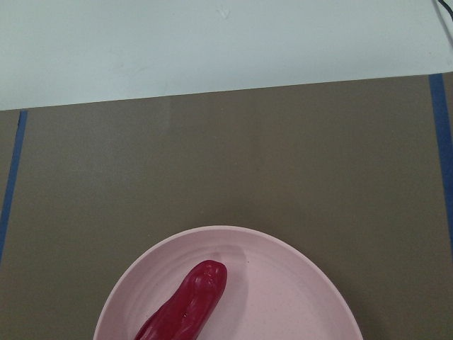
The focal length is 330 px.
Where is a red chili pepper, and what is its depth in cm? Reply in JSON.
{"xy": [187, 305], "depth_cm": 23.8}
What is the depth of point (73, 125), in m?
0.342
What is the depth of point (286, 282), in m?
0.250
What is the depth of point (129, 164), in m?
0.316
